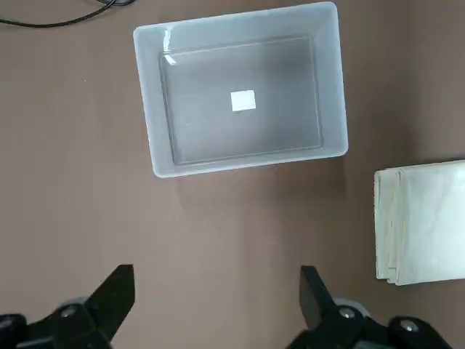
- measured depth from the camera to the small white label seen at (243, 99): 553 mm
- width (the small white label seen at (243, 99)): 44 mm
